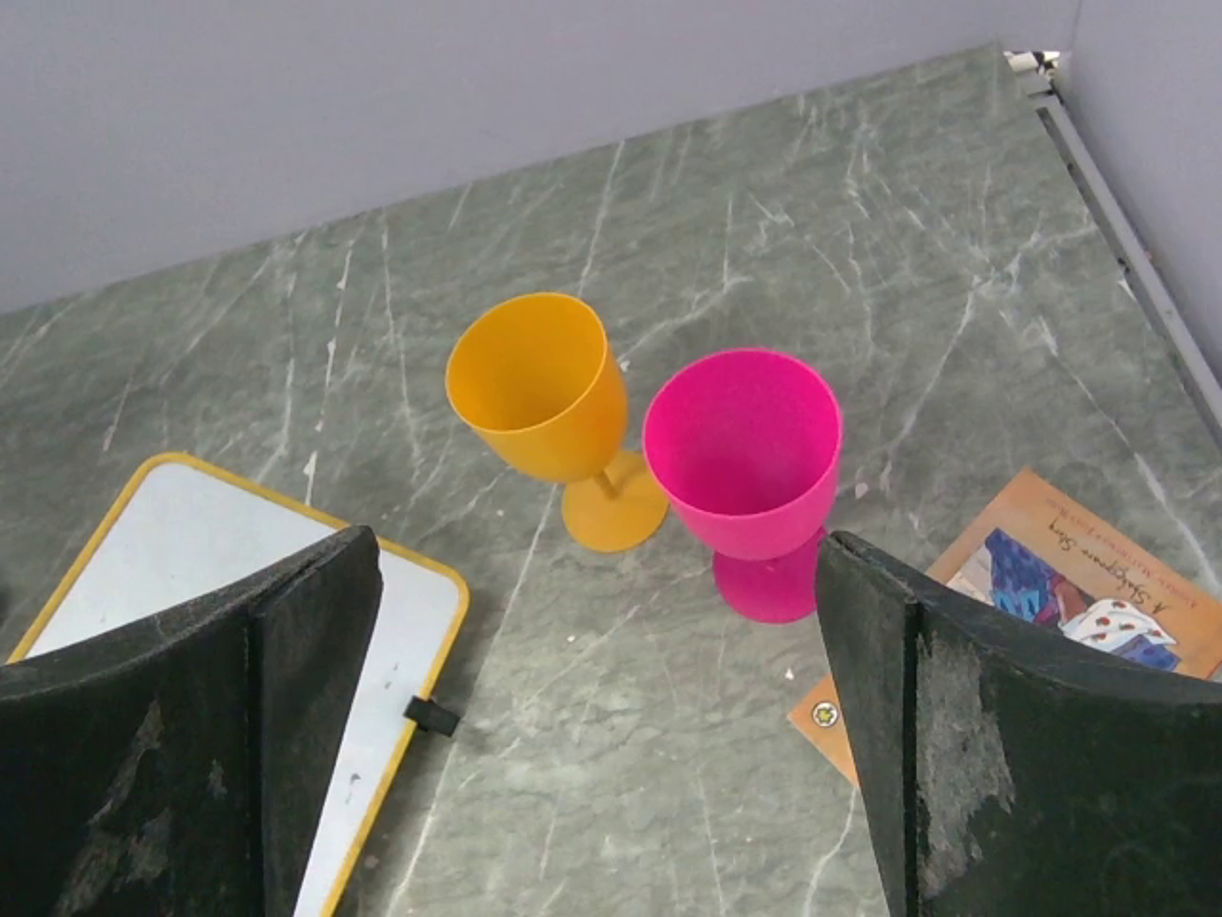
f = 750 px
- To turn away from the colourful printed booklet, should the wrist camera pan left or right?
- Left.
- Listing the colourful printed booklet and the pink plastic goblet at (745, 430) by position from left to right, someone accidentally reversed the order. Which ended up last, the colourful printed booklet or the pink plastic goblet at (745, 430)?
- The pink plastic goblet.
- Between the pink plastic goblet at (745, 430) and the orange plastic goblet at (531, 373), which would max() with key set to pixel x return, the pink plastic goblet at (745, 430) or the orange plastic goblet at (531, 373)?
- The pink plastic goblet.
